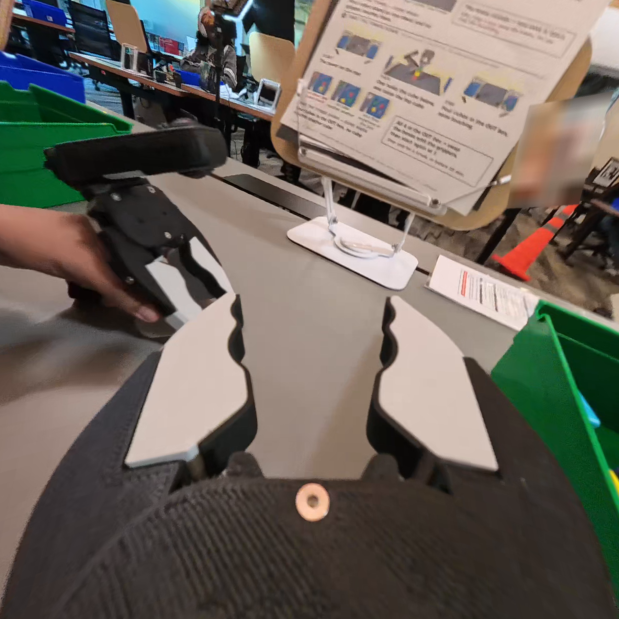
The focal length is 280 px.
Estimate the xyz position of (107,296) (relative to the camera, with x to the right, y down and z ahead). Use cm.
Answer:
(-15.5, -1.0, 21.6)

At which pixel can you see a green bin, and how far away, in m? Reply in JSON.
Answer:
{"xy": [541, 380], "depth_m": 0.222}

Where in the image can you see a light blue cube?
(589, 414)

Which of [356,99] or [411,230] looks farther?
[411,230]

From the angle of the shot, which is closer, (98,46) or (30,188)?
(30,188)

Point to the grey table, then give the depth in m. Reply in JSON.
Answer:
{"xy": [305, 391], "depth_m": 0.254}

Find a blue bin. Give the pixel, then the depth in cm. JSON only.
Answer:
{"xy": [31, 73], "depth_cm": 57.5}

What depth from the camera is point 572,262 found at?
3.473m

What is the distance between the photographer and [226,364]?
8.6 centimetres

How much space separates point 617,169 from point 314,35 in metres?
5.146

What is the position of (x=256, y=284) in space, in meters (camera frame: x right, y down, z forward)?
(-0.068, -0.032, 0.364)

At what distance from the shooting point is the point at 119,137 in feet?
0.595

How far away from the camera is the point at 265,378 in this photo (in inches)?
10.03

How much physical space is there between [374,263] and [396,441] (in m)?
0.440

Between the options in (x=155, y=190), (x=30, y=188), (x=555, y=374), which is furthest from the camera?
(x=30, y=188)

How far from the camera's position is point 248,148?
6.664ft

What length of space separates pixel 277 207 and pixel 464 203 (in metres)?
0.374

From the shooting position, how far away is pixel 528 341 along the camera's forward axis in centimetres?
27.1

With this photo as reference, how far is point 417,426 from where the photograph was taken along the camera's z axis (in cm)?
6.8

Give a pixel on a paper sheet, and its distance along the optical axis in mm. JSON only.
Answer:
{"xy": [480, 291], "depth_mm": 509}

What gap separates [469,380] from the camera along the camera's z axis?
0.265 feet
